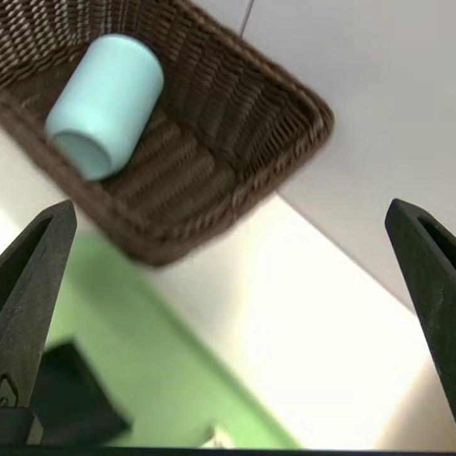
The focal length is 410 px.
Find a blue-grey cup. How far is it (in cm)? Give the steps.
Position in the image: (106, 104)
Edges: (67, 83), (144, 129)
Size in the image = sqrt((144 - 67)^2 + (129 - 83)^2) = 90 px
Real size: about 6.7 cm
Distance from the camera = focal length * real size / size in the image = 410 * 6.7 / 90 = 30.5 cm
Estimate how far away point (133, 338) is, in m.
0.286
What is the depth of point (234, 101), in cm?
35.5
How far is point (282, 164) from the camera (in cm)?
26.5
